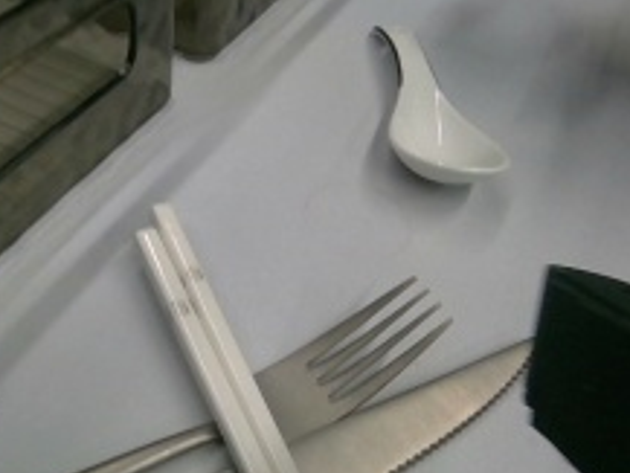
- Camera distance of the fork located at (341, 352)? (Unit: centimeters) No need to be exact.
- The fork located at (341, 352) sits 19 centimeters from the camera.
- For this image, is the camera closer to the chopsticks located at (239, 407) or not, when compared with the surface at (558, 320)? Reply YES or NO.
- NO
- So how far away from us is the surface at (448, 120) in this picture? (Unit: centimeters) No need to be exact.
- Measured from the camera, the surface at (448, 120) is 27 centimeters away.
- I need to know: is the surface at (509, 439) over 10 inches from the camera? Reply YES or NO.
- NO
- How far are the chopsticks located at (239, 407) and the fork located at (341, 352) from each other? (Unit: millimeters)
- distance from the chopsticks located at (239, 407) to the fork located at (341, 352) is roughly 38 millimeters
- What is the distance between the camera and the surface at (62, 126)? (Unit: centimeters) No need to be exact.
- The surface at (62, 126) sits 19 centimeters from the camera.
